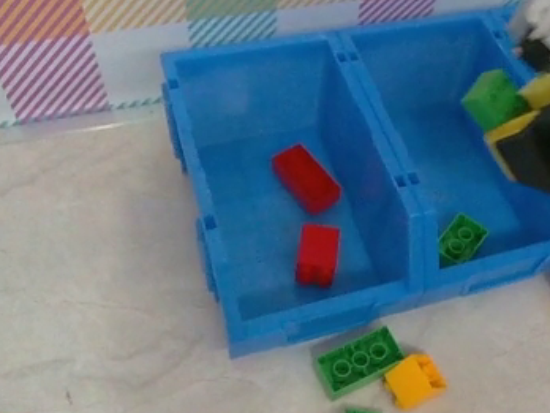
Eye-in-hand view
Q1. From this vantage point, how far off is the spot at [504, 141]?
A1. about 38.6 cm

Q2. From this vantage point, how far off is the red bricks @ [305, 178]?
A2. about 56.4 cm

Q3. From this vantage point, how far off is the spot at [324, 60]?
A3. about 54.9 cm

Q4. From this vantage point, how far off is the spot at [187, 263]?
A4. about 54.0 cm

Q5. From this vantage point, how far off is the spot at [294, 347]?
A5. about 49.7 cm

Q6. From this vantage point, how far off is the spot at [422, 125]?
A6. about 63.1 cm

